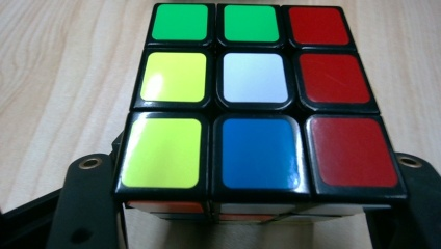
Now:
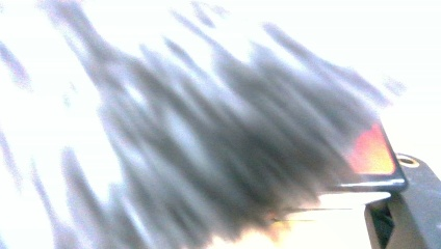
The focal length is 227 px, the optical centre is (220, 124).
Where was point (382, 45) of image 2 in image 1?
out of view
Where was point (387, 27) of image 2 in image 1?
out of view
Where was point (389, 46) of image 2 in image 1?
out of view
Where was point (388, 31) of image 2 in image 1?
out of view
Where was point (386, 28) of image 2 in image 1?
out of view
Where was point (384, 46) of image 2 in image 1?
out of view
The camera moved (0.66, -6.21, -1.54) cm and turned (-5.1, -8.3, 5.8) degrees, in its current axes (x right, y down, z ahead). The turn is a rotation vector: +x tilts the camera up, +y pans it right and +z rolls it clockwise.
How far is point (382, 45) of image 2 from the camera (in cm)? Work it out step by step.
In image 1: out of view, so can't triangulate
Estimated depth ≈ 14.8 cm
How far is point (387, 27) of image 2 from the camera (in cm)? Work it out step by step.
In image 1: out of view, so can't triangulate
Estimated depth ≈ 15.2 cm
